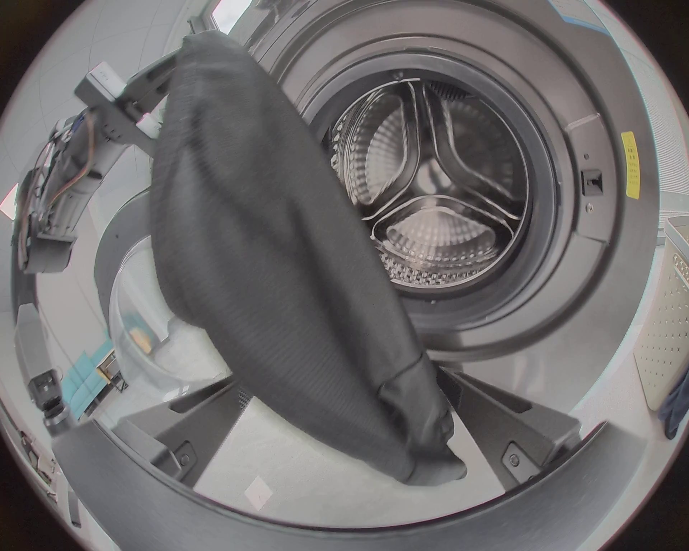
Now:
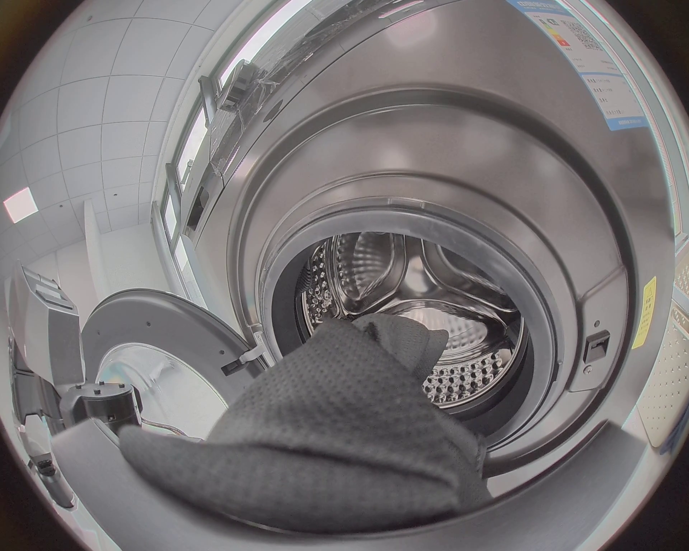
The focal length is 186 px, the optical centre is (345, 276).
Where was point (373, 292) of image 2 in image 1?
[385, 193]
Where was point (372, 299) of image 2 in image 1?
[384, 199]
